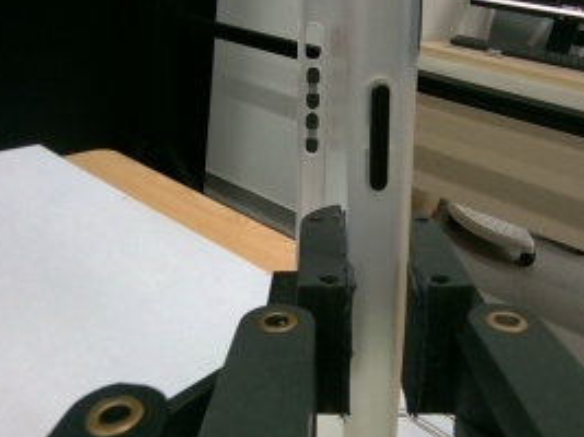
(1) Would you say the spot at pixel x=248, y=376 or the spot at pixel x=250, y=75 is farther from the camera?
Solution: the spot at pixel x=250, y=75
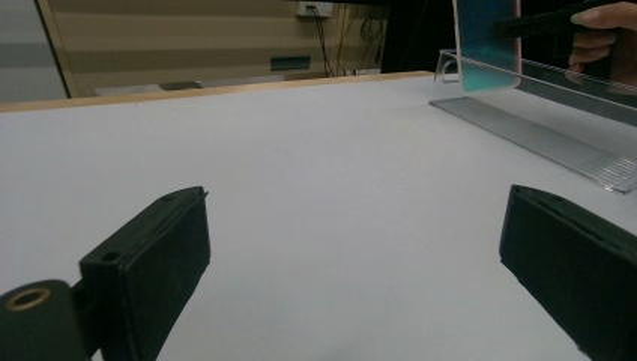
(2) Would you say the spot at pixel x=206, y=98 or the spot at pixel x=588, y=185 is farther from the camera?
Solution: the spot at pixel x=206, y=98
